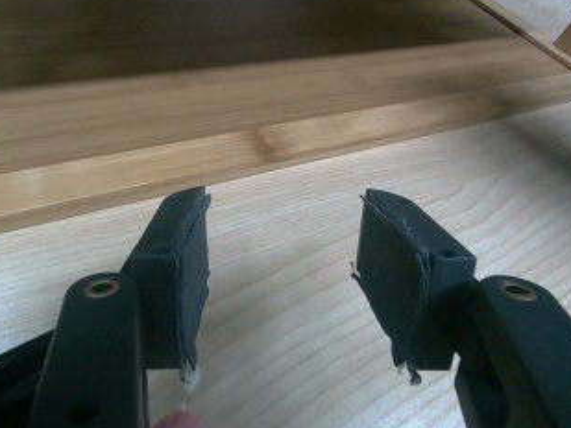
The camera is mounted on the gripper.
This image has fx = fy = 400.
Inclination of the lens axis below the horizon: 50°
